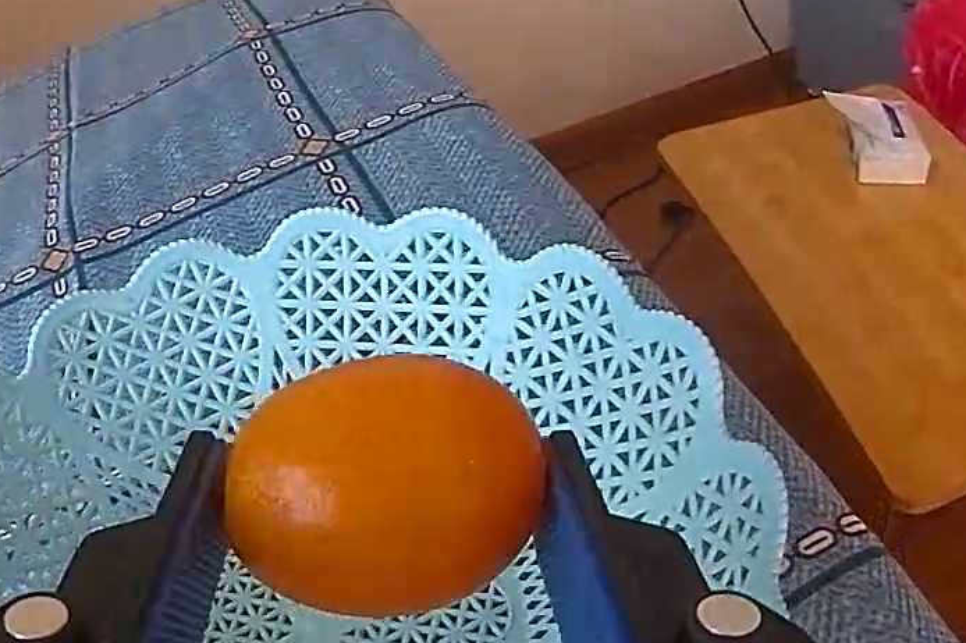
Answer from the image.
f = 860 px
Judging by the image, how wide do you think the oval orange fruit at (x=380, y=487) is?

4.1 centimetres

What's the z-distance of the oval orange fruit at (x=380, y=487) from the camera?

10.0 centimetres

